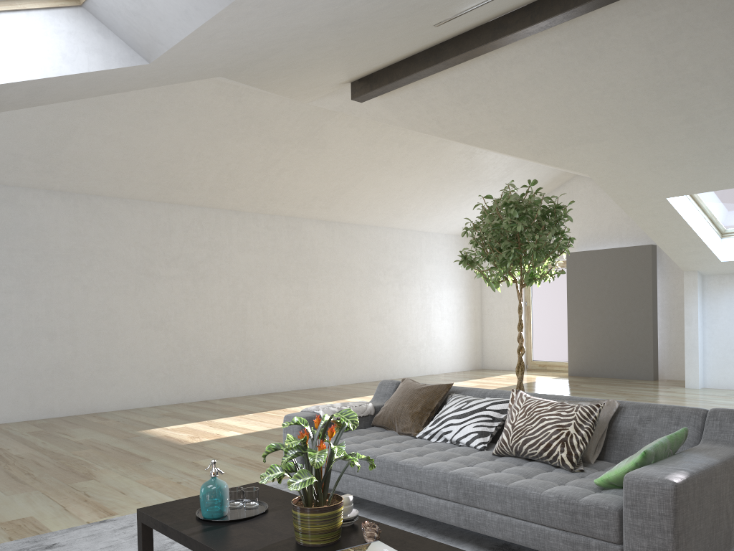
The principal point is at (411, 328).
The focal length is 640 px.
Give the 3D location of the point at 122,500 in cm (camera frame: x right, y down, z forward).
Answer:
(-186, 111, 410)

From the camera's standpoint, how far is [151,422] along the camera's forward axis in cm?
721

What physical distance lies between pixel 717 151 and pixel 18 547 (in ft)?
22.1

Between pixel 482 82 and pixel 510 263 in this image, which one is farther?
pixel 482 82

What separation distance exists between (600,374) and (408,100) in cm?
632

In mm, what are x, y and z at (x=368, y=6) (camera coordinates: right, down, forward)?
(-234, -1781, 3528)

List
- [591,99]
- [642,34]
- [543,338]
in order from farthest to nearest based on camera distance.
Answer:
[543,338] → [591,99] → [642,34]

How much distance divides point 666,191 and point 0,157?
7.47m

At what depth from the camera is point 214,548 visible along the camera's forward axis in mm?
2291

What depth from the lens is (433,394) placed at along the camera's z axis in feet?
13.1

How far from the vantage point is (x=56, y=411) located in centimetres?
779

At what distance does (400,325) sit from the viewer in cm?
1181

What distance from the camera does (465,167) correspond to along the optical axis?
402 inches

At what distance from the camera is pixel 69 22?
3.03 m

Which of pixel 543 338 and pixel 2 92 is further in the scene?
pixel 543 338

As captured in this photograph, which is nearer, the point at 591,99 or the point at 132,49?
the point at 132,49

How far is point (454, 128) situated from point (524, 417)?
4871 mm

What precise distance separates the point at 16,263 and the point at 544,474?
23.3 ft

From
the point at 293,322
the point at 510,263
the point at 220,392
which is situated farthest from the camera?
the point at 293,322

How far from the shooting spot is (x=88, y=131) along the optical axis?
22.8ft

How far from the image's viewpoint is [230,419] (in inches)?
290

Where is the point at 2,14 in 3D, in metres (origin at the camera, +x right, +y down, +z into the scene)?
(-1.83, -1.40, 2.84)

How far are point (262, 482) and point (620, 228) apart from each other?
1010 cm
